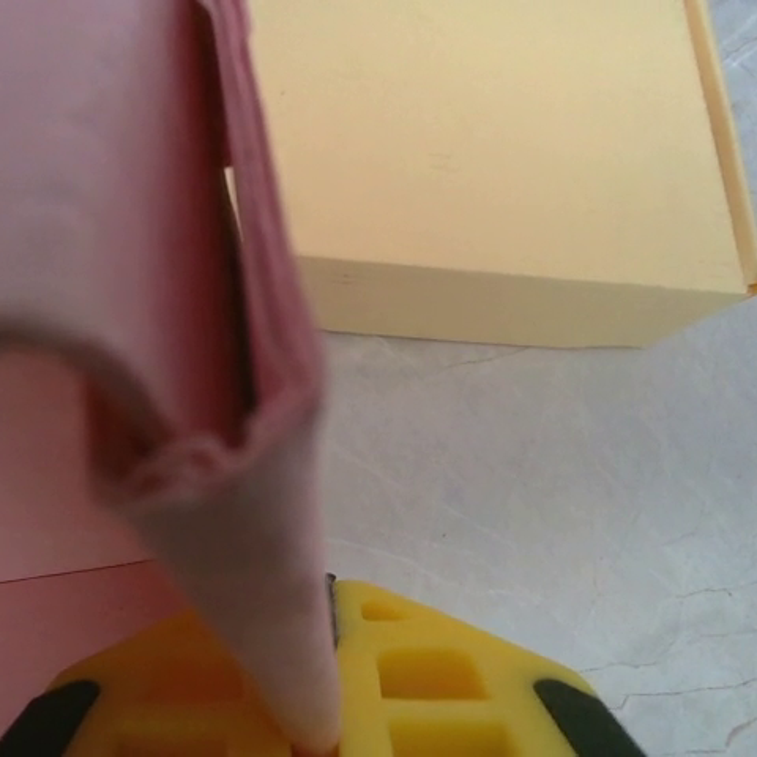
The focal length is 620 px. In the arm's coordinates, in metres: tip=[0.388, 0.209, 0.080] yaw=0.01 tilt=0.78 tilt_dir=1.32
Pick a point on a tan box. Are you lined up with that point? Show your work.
Tan box: at (510, 172)
Where the gripper would land if lowered straight down: (249, 594)
Offset right in the image ≈ 0.056 m
Offset up in the image ≈ 0.099 m
Image right, in the arm's axes = (cos(yaw), sin(yaw)) = (cos(0.01), sin(0.01)) = (1.000, 0.010)
Image up, in the arm's axes = (-sin(yaw), cos(yaw)) = (-0.010, 1.000)
Move = offset right · image right + offset up · image up = 0.056 · (1.000, 0.010) + 0.099 · (-0.010, 1.000) = (0.055, 0.100) m
New position = tip + move = (0.388, 0.209) + (0.055, 0.100) = (0.443, 0.309) m
Distance to move = √(0.055² + 0.100²) = 0.114 m
Lined up (within 0.02 m)? 0.114 ≥ 0.02, so no
